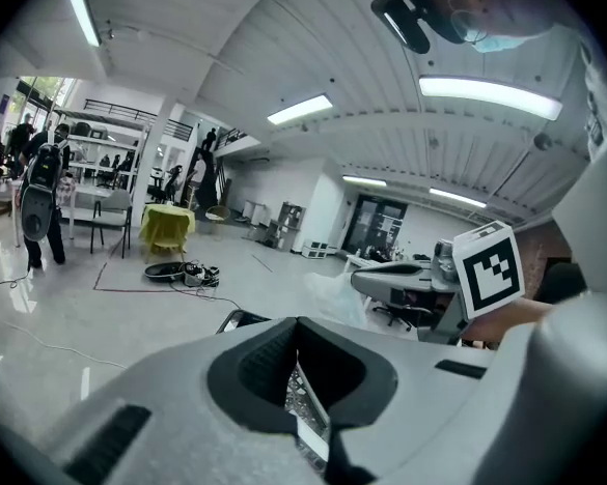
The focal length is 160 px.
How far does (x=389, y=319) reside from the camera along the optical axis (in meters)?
2.346

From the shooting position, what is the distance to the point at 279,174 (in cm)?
505.7

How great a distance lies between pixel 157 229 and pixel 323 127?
3099 millimetres

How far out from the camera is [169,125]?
5.299m

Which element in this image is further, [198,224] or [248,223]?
[248,223]

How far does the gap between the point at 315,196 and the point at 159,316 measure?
4.111m

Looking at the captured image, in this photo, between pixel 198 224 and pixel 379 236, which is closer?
pixel 198 224

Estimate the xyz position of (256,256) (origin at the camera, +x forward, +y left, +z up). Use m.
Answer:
(3.262, 1.001, -0.303)

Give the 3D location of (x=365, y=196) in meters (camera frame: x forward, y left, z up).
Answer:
(5.589, -2.357, 1.739)

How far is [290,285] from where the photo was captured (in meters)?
2.499

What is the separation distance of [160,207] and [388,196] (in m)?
5.773

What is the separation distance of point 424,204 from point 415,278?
215.46 inches

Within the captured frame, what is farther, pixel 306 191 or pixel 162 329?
pixel 306 191

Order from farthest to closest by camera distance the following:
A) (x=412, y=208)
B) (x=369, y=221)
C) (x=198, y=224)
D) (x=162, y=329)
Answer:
1. (x=369, y=221)
2. (x=412, y=208)
3. (x=198, y=224)
4. (x=162, y=329)

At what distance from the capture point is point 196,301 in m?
1.342

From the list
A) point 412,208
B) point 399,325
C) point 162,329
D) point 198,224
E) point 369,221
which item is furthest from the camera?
point 369,221

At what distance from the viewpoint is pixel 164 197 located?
9.387 ft

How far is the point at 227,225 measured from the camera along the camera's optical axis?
3809 mm

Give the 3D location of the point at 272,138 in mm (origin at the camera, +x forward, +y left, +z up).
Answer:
(3504, 773, 2666)

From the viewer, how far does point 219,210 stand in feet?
11.811

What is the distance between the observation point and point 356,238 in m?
5.716

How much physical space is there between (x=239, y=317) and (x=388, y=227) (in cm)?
559.5

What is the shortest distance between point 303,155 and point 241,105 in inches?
92.85
